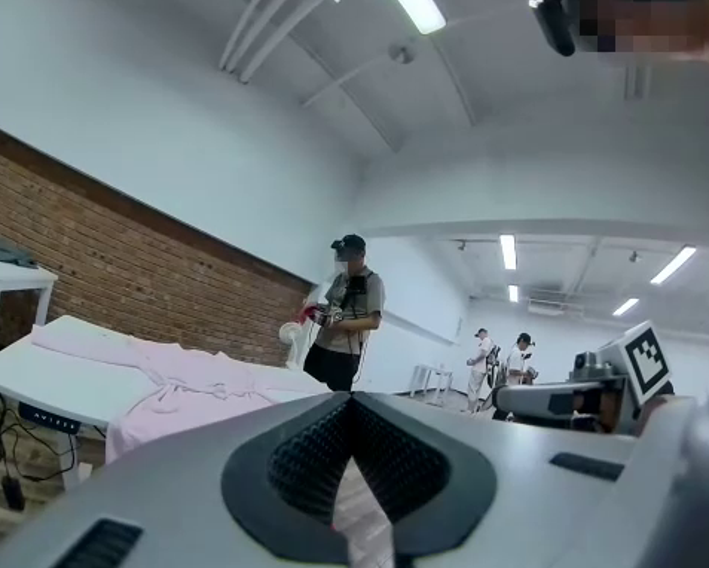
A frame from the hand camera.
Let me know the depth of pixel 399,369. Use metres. approximately 3.91 m
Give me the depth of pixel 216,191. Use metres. approximately 1.53 m
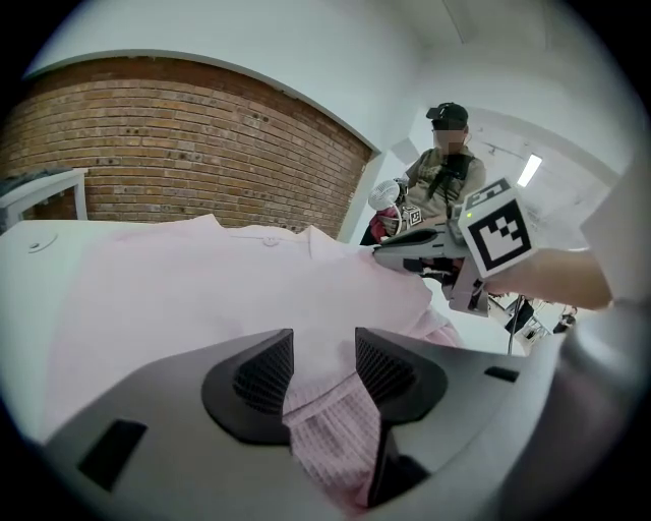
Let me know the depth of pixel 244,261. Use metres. approximately 0.18 m
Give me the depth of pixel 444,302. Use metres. approximately 0.30 m
